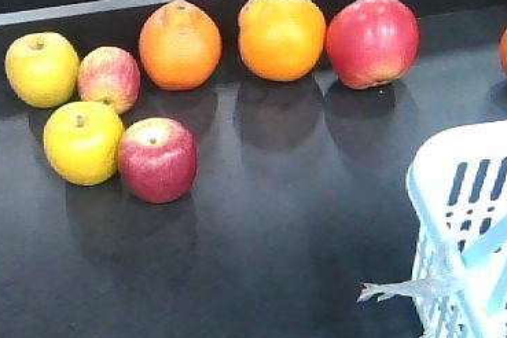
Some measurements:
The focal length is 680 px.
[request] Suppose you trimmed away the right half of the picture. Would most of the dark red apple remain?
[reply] yes
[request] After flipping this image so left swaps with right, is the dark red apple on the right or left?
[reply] right
